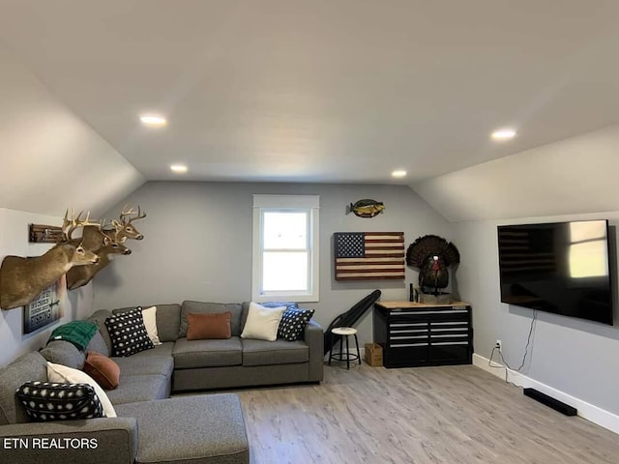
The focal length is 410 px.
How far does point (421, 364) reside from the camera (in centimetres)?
539

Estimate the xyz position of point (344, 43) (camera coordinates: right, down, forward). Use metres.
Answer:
(0.15, -0.79, 1.72)

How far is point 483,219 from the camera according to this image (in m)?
5.33

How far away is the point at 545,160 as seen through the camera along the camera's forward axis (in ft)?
11.8

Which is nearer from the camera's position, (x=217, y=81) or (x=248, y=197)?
(x=217, y=81)

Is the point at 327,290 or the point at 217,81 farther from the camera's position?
the point at 327,290

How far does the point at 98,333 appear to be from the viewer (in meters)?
4.06

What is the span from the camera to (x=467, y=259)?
5.70 metres

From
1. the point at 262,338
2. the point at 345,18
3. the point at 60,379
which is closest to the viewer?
the point at 345,18

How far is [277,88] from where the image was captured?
87.1 inches

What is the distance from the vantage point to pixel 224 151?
3.71 metres

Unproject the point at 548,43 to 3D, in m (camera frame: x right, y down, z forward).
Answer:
(0.99, -0.78, 1.70)

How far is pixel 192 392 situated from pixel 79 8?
4.01 metres

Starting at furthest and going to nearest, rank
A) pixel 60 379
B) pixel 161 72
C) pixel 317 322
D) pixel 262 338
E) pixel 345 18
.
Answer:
pixel 317 322 > pixel 262 338 > pixel 60 379 > pixel 161 72 > pixel 345 18

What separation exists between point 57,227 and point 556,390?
5.17m

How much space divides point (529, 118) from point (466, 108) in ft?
1.66

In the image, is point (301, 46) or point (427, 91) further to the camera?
point (427, 91)

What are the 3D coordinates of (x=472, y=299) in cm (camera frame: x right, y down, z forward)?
(222, 91, 559)

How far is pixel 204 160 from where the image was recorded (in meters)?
4.13

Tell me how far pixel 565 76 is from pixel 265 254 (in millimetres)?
4249

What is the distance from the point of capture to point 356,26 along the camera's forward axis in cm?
158

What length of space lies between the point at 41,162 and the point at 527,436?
14.1 feet

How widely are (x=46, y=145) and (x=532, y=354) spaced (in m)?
4.91
